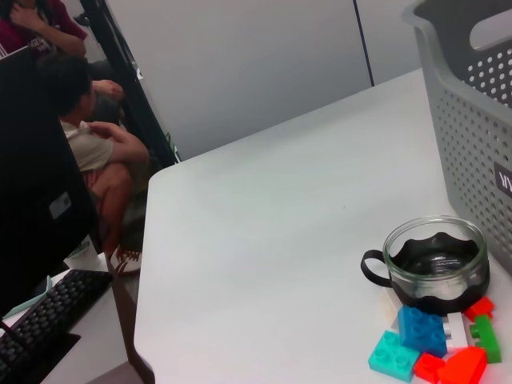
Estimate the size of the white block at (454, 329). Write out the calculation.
Physical size: about 2.7 cm
Edge pixels: (452, 314), (458, 350)
Size in the image = sqrt((458 - 452)^2 + (350 - 314)^2) = 36 px
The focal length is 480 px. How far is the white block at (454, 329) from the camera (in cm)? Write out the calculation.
Depth = focal length * physical size / size in the image = 480 * 2.7 / 36 = 36.0 cm
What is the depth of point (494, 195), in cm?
35.4
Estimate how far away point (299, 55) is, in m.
0.85
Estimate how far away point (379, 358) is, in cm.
34.9
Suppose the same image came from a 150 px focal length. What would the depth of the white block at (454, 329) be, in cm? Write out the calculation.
Depth = focal length * physical size / size in the image = 150 * 2.7 / 36 = 11.2 cm
